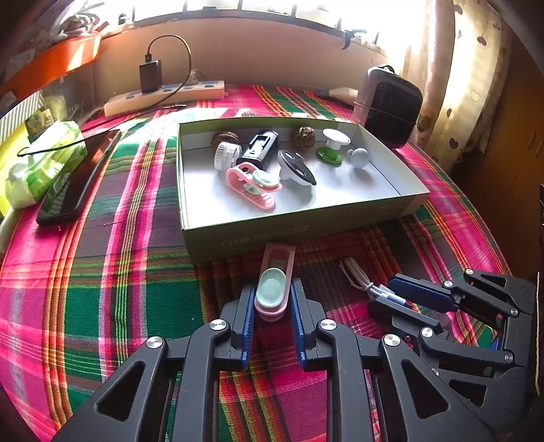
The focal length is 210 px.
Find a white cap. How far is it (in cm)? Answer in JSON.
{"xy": [226, 155], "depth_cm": 17.3}
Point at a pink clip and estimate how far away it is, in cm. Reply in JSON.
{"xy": [250, 187], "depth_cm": 17.1}
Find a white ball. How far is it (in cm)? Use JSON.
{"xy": [359, 158], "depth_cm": 22.3}
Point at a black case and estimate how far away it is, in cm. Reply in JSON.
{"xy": [258, 150], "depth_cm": 18.7}
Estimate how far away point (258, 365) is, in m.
0.100
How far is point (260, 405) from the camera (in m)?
0.085
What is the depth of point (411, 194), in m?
0.164
